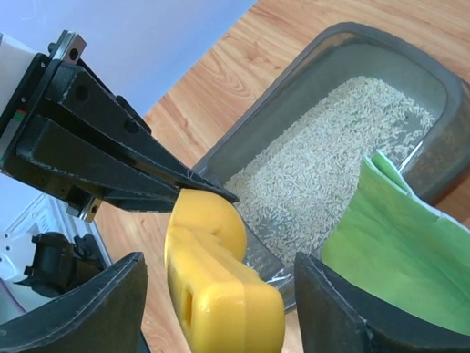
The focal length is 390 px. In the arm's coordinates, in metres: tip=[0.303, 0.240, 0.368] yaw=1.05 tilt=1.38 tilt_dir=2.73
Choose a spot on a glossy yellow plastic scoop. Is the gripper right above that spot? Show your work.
Glossy yellow plastic scoop: pixel (228, 305)
Spot straight below the gripper: (204, 263)
Offset right in the image ≈ 0.028 m
Offset up in the image ≈ -0.027 m
Image right, in the arm's axes = (cos(yaw), sin(yaw)) = (cos(1.05), sin(1.05)) = (0.498, 0.867)
Image up, in the arm's axes = (-sin(yaw), cos(yaw)) = (-0.867, 0.498)
Move = offset right · image right + offset up · image up = 0.028 · (0.498, 0.867) + (-0.027) · (-0.867, 0.498) = (0.037, 0.011) m
New position = tip + move = (0.303, 0.240) + (0.037, 0.011) = (0.340, 0.251) m
Distance to move = √(0.037² + 0.011²) = 0.039 m
Lined up (within 0.02 m)? 0.039 ≥ 0.02, so no
